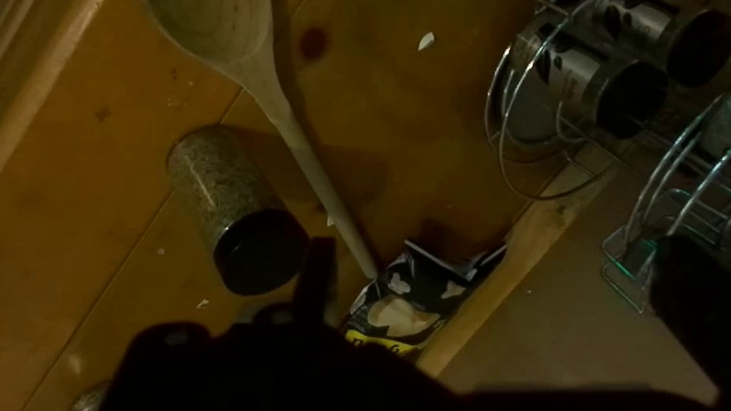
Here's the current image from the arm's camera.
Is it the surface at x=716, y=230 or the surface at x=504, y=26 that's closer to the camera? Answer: The surface at x=716, y=230
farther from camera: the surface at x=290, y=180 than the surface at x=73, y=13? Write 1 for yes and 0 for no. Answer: 1
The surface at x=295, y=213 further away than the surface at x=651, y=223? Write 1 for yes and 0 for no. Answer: 1
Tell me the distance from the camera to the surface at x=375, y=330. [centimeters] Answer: 45.4 cm
